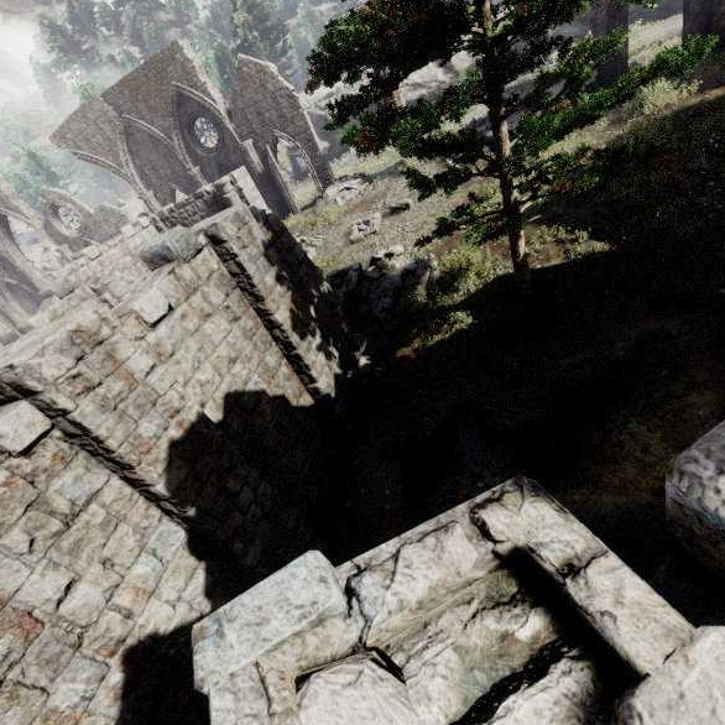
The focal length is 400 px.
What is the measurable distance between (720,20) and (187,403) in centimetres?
2090

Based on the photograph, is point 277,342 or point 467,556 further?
point 277,342

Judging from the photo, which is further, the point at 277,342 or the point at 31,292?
the point at 31,292

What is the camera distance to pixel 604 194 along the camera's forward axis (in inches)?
464

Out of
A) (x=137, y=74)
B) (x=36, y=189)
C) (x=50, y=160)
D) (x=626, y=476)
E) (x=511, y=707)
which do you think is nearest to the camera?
(x=511, y=707)

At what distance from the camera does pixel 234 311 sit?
7.75 meters

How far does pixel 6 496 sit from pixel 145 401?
5.25ft

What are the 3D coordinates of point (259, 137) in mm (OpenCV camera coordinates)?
(-5613, -12229, 21913)

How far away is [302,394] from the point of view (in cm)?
940

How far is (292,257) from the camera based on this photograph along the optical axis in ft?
34.3

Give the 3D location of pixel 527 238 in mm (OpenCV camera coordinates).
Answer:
(5132, -3846, 12283)

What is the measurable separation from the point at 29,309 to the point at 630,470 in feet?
129

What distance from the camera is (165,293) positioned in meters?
6.28

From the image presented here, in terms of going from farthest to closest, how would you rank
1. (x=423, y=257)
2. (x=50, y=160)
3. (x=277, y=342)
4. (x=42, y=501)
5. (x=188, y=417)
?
(x=50, y=160)
(x=423, y=257)
(x=277, y=342)
(x=188, y=417)
(x=42, y=501)

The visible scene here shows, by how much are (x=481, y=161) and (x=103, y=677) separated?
18679 mm

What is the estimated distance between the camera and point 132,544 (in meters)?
4.94

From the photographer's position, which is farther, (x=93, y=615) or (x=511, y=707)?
(x=93, y=615)

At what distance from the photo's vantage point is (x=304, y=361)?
907 centimetres

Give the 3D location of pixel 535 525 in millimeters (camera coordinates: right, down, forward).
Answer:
(633, 597, 1430)

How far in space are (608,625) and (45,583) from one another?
5.14m

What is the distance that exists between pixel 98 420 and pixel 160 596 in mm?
2499

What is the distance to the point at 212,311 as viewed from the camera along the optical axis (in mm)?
7173

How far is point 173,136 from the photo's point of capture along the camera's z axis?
2271 centimetres
